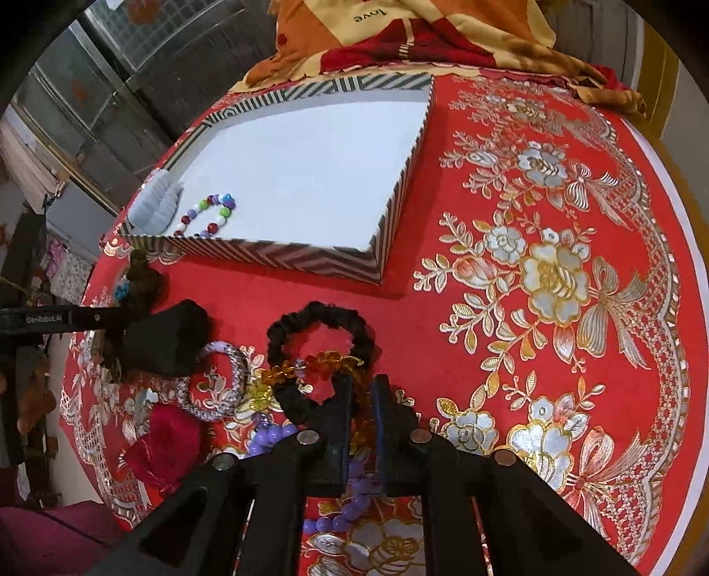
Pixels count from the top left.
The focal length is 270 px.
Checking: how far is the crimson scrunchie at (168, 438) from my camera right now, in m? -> Maybe 0.132m.
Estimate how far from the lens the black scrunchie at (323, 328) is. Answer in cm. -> That's 15.5cm.
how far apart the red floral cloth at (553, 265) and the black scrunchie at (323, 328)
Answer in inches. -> I get 5.7in.
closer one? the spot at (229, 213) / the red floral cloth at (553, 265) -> Going with the red floral cloth at (553, 265).
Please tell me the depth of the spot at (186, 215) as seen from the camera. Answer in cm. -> 23.9cm or so.
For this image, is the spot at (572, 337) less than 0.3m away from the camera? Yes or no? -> yes
